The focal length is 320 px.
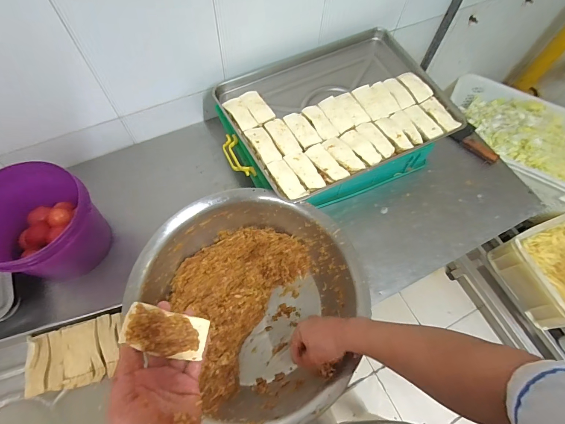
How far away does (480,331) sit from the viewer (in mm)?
1503

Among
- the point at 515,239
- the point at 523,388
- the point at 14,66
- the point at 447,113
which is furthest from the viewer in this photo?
the point at 515,239

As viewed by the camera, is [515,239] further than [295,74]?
Yes

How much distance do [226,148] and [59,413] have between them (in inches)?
26.23

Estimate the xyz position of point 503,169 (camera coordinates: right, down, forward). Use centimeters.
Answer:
(67.2, -12.8, 97.3)

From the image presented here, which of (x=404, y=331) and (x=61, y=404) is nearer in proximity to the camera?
(x=404, y=331)

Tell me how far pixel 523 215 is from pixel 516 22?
3.233 ft

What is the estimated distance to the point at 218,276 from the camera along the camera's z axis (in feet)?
2.325

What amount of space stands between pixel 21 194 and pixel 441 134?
3.363ft

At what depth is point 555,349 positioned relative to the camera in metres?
1.282

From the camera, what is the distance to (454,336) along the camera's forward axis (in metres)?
0.403

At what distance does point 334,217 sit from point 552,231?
112.6 centimetres

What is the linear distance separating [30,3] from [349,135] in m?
0.733

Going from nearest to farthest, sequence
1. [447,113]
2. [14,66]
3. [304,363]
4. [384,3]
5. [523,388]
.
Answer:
[523,388], [304,363], [14,66], [447,113], [384,3]

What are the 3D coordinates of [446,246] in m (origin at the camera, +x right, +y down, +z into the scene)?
(0.435, 0.091, 0.845)

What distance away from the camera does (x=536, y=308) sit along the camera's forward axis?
1316mm

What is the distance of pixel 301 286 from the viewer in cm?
78.0

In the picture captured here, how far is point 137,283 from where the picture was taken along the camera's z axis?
630 mm

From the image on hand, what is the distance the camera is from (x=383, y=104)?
0.855m

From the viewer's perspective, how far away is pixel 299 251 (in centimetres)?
77.7

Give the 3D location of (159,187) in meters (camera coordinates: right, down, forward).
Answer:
(-0.341, -0.067, 0.888)

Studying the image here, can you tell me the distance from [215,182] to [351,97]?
0.446 m

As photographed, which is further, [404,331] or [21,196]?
[21,196]
